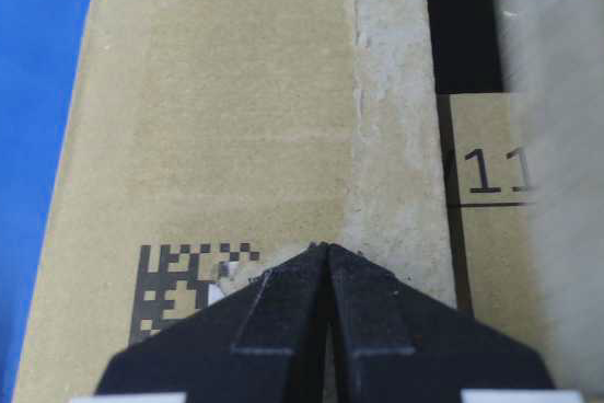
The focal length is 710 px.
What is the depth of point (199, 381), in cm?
8.9
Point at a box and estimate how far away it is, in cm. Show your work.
Position in the image: (253, 121)
Edge pixels: (49, 219), (445, 219)
Apparent size = 445 − 49 = 396 px
Actual size ≈ 10.1 cm
Depth = focal length × actual size ÷ apparent size = 710 × 10.1 ÷ 396 = 18.1 cm
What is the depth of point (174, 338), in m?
0.10
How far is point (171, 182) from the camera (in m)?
0.18
